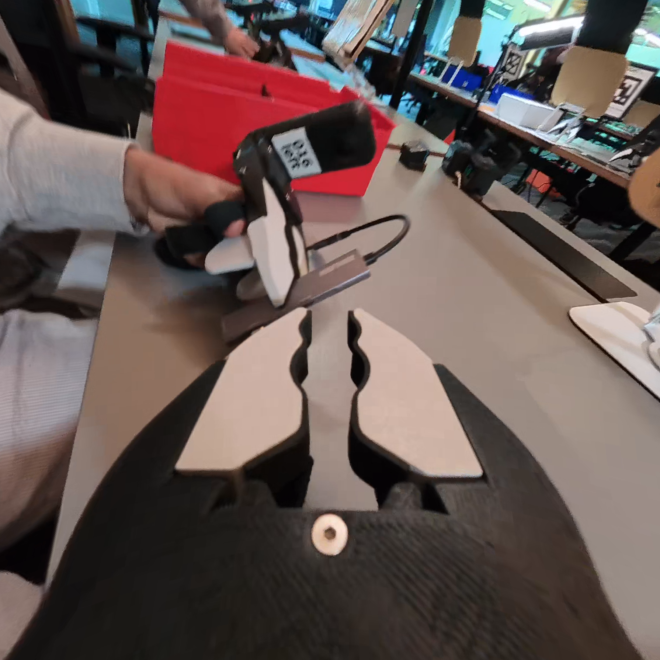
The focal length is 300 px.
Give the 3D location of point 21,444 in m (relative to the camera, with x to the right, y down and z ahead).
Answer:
(-0.257, 0.095, 0.248)

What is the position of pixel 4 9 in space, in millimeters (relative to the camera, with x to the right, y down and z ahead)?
(-733, -723, 670)

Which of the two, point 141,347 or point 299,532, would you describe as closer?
point 299,532

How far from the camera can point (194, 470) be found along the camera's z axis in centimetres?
6.4

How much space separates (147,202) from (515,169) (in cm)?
372.9

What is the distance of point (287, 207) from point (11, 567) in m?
0.401

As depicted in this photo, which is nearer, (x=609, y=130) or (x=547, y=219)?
(x=547, y=219)

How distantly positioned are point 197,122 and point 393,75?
4.167 metres

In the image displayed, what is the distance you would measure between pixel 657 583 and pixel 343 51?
49.18 inches

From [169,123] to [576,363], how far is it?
0.502 meters

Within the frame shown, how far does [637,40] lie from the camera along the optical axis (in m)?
4.683

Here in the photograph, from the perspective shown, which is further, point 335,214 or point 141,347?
point 335,214

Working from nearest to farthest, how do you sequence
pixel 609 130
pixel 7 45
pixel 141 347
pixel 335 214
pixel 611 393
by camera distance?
pixel 141 347 → pixel 611 393 → pixel 335 214 → pixel 7 45 → pixel 609 130

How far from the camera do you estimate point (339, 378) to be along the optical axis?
229mm

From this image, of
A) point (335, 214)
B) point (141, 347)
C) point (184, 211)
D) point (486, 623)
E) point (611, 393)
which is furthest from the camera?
point (335, 214)

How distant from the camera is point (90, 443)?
16.2 centimetres

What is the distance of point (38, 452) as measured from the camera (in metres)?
0.256

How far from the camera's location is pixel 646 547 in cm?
19.2

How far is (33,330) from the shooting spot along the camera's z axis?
11.75 inches

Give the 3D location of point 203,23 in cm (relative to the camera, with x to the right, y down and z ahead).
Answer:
(-31.6, -76.8, 74.2)

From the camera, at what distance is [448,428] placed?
7.4 cm

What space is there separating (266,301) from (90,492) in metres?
0.135

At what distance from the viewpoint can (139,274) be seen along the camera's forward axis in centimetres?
25.3
